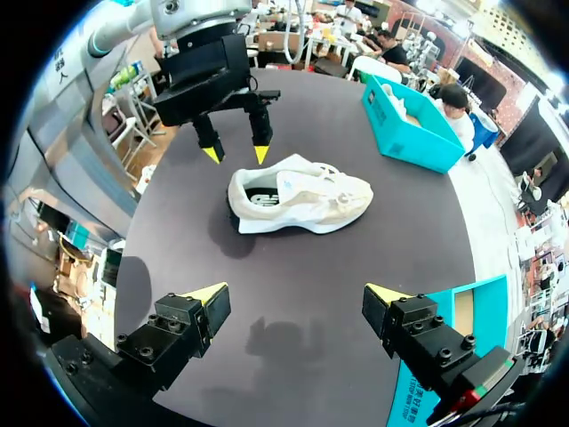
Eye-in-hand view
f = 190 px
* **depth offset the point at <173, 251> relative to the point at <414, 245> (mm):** -65
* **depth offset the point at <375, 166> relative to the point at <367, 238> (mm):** 98
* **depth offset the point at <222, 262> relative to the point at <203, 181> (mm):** -72
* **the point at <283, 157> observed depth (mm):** 450
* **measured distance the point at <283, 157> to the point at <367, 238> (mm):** 278
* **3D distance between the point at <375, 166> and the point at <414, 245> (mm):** 239
